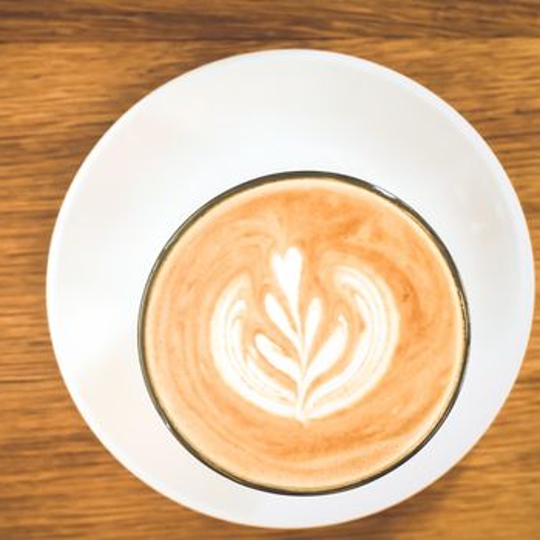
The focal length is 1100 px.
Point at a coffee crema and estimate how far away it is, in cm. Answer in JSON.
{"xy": [303, 334], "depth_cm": 31.0}
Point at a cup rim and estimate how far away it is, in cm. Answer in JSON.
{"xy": [246, 189], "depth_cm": 30.9}
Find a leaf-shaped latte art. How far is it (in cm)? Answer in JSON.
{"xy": [304, 341], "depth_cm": 31.0}
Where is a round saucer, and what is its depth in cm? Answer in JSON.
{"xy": [236, 151], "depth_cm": 31.5}
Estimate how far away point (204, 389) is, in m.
0.312
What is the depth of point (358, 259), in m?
0.310
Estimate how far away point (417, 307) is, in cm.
31.0
